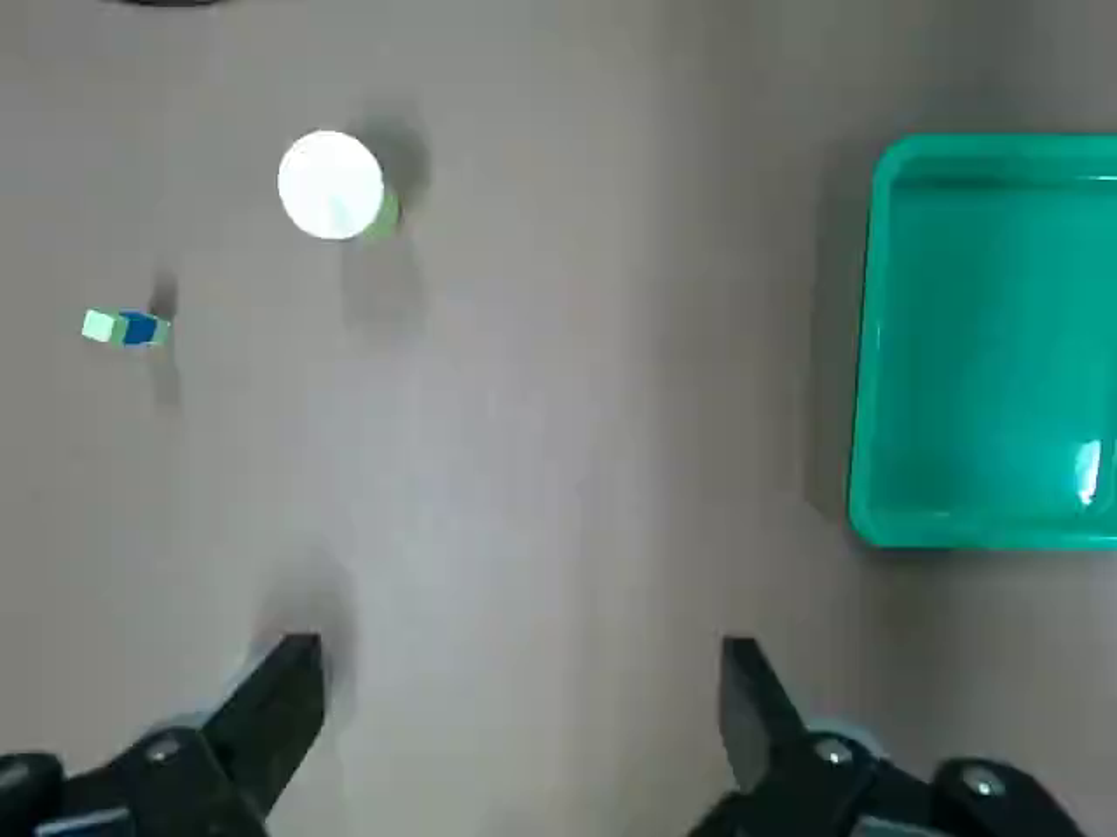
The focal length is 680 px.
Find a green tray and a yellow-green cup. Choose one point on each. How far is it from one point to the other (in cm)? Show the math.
Green tray: pixel (988, 339), depth ≈ 54.5 cm
Yellow-green cup: pixel (332, 183), depth ≈ 48.1 cm
Offset across the image ≈ 52.1 cm
Depth offset = 54.5 - 48.1 = 6.4 cm
Distance = sqrt(offset across the image^2 + depth offset^2) = sqrt(52.1^2 + 6.4^2) = 52.5 cm
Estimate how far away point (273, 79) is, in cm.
55.5
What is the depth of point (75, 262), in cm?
57.3
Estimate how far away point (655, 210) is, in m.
0.557
